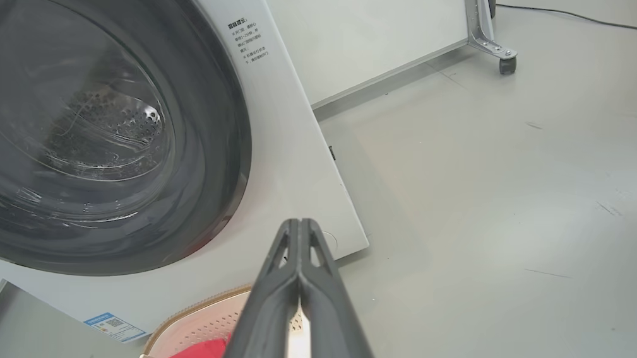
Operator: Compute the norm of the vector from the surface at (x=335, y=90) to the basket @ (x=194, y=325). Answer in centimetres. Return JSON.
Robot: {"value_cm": 82}
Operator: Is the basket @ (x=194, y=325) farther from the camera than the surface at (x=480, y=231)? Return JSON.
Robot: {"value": false}
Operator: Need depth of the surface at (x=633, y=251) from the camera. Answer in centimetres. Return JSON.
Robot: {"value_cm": 45}
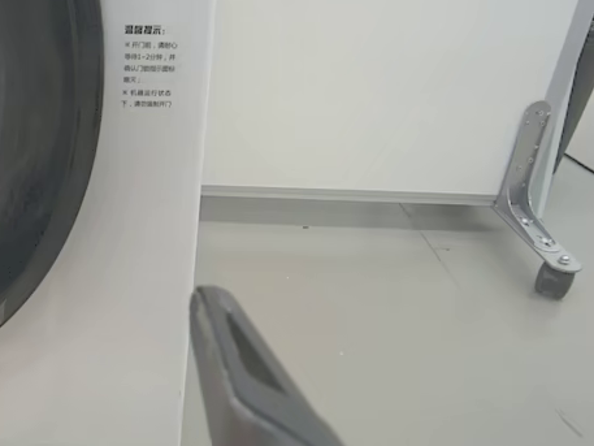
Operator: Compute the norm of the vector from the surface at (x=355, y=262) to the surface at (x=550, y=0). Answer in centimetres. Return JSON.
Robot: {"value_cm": 44}
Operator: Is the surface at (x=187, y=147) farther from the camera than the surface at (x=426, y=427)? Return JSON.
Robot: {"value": false}
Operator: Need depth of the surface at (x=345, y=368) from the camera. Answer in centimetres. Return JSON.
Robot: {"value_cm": 86}
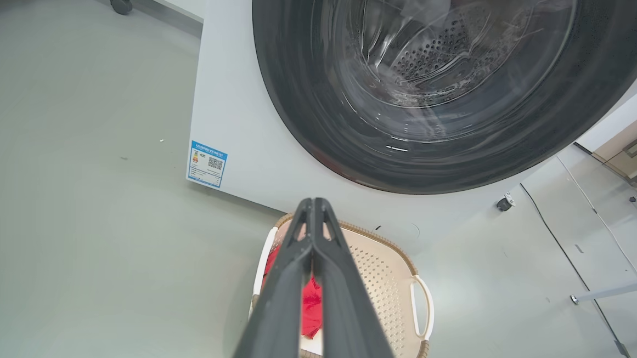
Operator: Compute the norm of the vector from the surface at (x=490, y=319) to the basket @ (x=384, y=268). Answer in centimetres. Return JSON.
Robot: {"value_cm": 48}
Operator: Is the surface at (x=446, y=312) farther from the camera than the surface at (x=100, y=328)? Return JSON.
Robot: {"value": true}
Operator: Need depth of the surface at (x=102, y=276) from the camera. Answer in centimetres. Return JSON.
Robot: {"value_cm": 41}
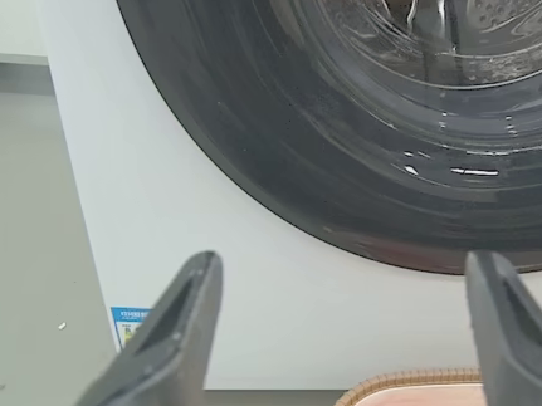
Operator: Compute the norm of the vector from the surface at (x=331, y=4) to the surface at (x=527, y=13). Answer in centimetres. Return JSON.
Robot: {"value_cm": 15}
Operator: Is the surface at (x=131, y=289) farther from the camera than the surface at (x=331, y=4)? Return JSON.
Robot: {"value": true}
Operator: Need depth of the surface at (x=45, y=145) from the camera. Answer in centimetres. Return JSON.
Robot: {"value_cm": 106}
